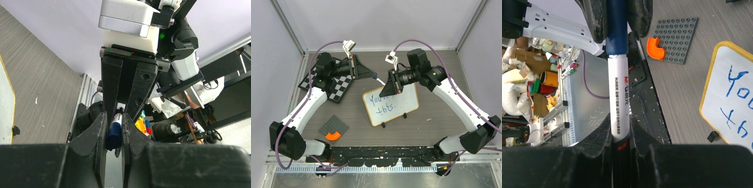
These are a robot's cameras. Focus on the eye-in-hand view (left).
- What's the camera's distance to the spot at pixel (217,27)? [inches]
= 28.9
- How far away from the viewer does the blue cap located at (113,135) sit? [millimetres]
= 117
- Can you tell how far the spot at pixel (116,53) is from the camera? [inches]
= 7.1
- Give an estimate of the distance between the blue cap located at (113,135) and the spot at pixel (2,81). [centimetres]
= 33.9
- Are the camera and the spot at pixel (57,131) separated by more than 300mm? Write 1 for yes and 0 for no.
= 1
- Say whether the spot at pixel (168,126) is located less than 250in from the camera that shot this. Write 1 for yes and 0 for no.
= 1
